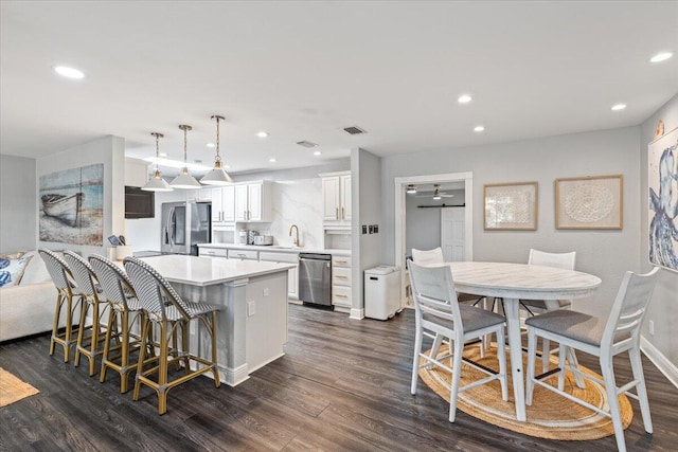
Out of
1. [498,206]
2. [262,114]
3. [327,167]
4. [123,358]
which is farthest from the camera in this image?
[327,167]

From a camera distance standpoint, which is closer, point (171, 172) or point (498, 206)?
point (498, 206)

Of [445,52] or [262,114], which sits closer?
[445,52]

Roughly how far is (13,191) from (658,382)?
330 inches

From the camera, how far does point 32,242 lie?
5199mm

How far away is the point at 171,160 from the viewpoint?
5.25m

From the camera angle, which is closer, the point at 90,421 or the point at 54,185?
the point at 90,421

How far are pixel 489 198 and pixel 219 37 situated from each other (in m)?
3.67

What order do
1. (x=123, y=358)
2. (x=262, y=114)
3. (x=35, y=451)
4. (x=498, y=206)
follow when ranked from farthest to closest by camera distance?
(x=498, y=206) → (x=262, y=114) → (x=123, y=358) → (x=35, y=451)

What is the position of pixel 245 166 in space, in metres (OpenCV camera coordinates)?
(-1.74, -1.10, 5.84)

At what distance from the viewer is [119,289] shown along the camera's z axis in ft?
7.97

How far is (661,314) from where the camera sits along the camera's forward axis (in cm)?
288

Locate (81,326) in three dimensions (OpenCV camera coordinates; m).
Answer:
(-2.37, 0.93, 2.89)

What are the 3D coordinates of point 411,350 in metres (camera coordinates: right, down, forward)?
(0.75, 1.30, 3.27)

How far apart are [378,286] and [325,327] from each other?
91cm

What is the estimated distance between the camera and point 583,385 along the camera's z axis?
96.8 inches

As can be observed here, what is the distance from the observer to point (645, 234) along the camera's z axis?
3.24m

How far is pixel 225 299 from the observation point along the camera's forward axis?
266 cm

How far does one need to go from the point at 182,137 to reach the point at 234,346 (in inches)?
103

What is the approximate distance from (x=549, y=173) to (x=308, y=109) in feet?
9.91

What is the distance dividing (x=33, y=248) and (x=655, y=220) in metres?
8.37

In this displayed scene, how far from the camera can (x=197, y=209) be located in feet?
21.8

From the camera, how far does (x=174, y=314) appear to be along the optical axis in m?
2.34
